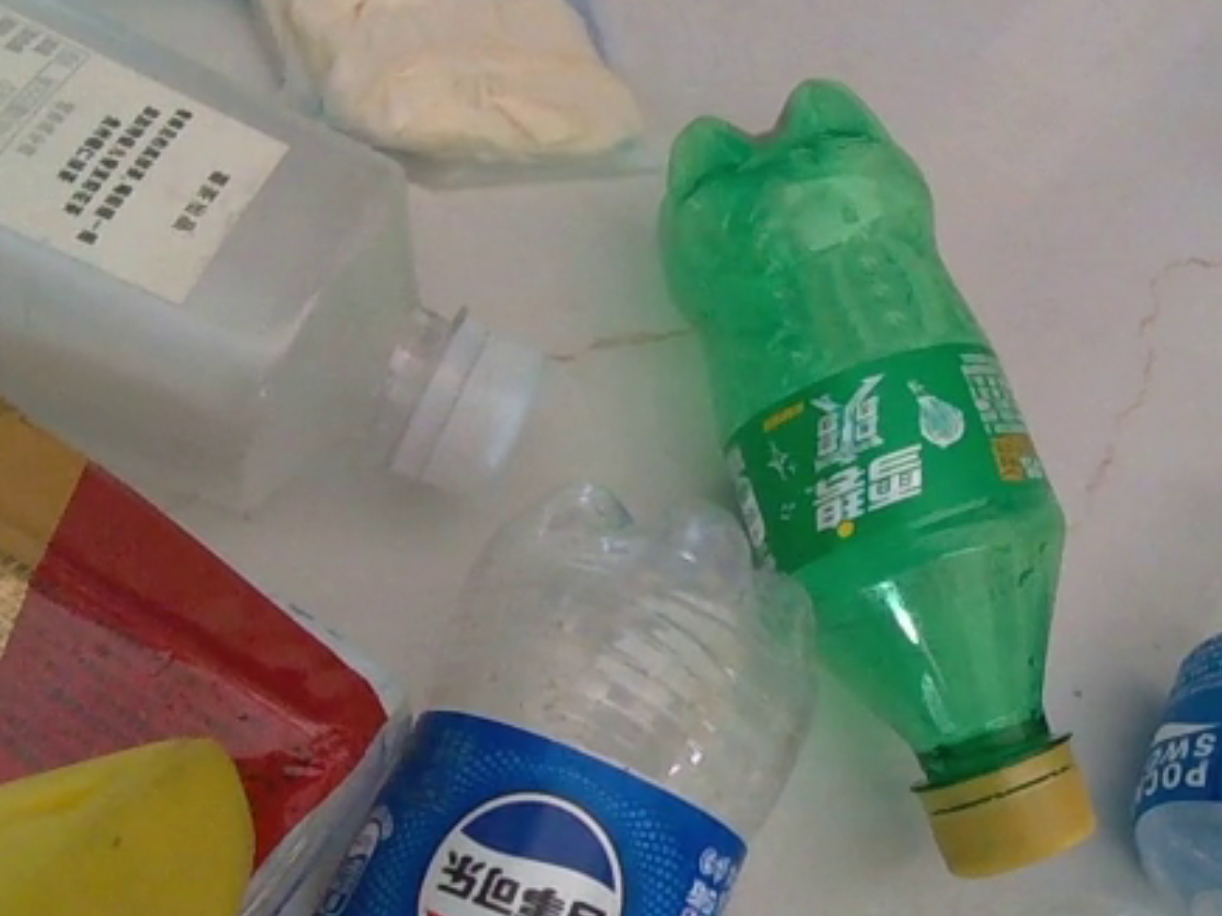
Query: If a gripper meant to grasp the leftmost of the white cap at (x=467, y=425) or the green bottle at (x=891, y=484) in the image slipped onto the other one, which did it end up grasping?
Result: the green bottle
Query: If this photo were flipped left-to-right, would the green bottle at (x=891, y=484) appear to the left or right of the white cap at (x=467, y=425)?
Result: left
